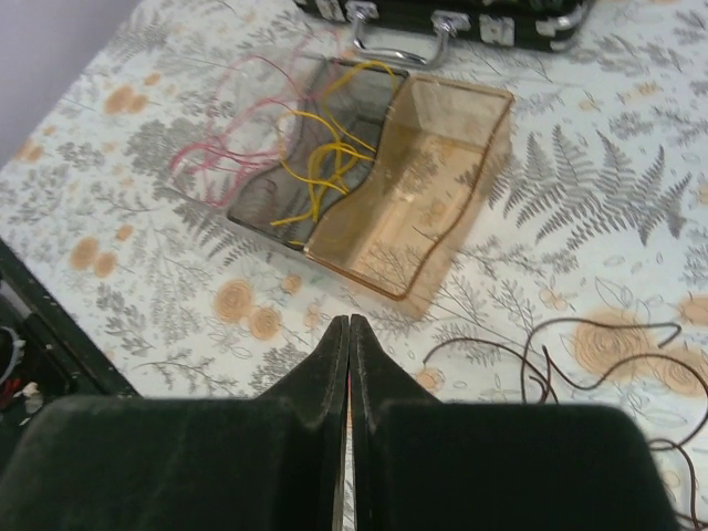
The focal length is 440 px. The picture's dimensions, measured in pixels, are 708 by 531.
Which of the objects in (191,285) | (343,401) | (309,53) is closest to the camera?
(343,401)

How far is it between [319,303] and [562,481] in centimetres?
32.5

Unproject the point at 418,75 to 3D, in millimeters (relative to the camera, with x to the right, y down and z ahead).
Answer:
(47, -143, 319)

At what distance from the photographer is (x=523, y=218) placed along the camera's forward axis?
1.053 ft

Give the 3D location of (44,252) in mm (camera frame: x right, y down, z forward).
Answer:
(-357, -20, 496)

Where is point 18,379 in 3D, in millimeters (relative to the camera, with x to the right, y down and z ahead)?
(-335, 109, 428)

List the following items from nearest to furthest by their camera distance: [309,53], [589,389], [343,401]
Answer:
[343,401], [589,389], [309,53]

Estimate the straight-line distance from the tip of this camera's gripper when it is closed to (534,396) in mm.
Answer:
183

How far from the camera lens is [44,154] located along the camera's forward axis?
57.2 cm

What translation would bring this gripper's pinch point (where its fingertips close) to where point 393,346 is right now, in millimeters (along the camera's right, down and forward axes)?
(30, 37, 170)

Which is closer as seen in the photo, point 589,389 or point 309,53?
point 589,389

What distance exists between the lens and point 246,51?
0.505 m

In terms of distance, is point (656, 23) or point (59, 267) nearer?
point (656, 23)

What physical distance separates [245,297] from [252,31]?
0.338 meters

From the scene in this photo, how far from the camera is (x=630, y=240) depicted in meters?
0.291

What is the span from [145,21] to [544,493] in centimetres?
75.3

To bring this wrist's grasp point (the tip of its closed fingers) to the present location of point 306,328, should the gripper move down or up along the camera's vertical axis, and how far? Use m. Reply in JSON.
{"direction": "down", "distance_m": 0.027}

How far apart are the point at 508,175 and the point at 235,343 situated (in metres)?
0.260

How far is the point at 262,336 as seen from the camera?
35.9cm

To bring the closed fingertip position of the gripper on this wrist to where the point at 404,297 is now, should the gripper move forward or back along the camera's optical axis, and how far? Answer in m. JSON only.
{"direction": "forward", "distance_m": 0.112}

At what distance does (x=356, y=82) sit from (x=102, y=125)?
1.251 feet

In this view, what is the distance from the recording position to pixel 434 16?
0.381 m

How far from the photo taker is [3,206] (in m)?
0.561

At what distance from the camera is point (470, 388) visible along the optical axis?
29.1cm

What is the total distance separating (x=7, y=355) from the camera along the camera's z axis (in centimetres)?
42.2

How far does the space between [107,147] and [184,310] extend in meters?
0.272
